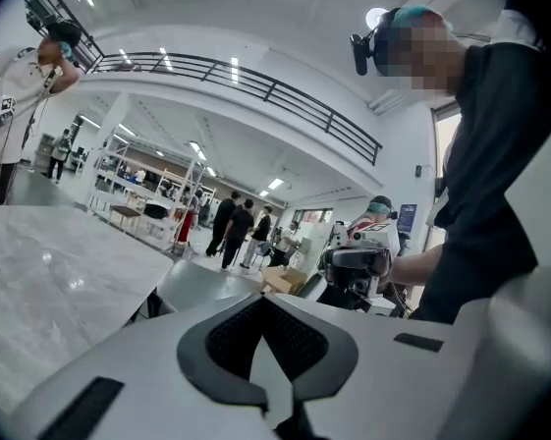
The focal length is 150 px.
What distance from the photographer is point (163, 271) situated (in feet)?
1.373

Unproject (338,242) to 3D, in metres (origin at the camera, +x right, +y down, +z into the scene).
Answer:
(0.517, 0.181, 1.178)

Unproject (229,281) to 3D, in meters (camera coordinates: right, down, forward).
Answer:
(-0.692, 0.945, 2.095)

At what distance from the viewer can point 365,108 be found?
9.581ft

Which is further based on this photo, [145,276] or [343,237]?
[343,237]

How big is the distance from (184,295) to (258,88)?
135.03 inches

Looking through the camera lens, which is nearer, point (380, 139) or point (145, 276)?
point (145, 276)

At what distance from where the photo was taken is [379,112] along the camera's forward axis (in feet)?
9.530

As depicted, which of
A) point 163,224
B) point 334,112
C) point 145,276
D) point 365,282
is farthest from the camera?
point 334,112

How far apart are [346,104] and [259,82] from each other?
2007 mm

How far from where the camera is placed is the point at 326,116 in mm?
2555

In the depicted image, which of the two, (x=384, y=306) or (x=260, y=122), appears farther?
(x=260, y=122)

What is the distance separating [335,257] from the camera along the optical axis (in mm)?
241

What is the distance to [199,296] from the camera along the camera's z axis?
141.3cm

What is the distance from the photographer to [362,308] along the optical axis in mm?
1062

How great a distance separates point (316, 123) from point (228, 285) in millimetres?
3220

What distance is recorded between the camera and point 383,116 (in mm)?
2939

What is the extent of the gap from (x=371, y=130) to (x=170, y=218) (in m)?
4.614

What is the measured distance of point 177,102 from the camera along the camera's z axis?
174.2cm

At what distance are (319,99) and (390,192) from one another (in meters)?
2.357

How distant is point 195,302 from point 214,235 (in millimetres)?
2130

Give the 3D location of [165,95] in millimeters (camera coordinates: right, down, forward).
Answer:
(-1803, -2136, 1653)

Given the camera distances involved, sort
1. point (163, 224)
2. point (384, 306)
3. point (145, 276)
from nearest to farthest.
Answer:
point (145, 276) < point (384, 306) < point (163, 224)
